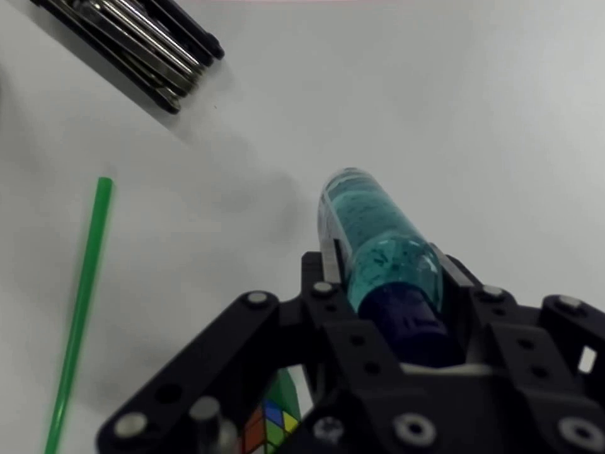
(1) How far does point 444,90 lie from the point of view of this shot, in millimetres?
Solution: 261 mm
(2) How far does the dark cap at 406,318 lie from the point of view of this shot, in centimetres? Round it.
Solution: 13 cm
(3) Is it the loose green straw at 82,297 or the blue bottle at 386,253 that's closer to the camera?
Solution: The blue bottle
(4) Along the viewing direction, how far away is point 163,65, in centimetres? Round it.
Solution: 21 cm
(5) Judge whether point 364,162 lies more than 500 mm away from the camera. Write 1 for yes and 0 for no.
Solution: 0
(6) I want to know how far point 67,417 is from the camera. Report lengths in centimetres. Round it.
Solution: 33 cm
